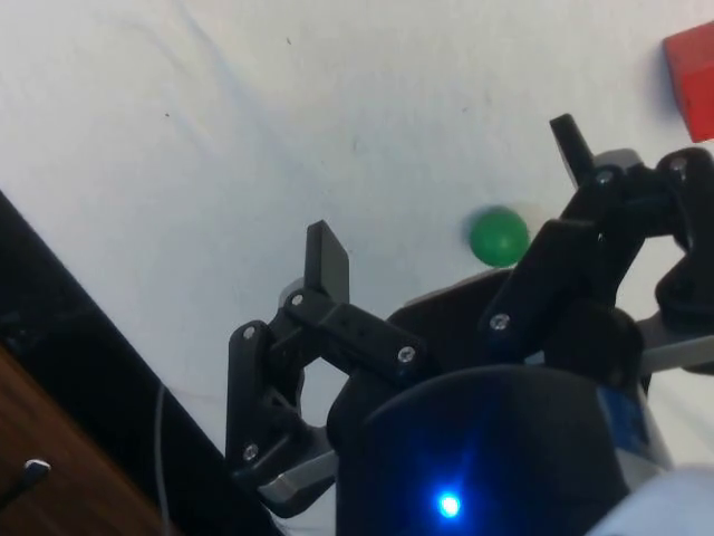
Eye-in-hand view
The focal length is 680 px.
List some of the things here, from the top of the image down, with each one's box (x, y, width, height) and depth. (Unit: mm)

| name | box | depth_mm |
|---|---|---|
| green ball | [469, 207, 61, 60] | 486 |
| wooden drawer | [0, 348, 162, 188] | 947 |

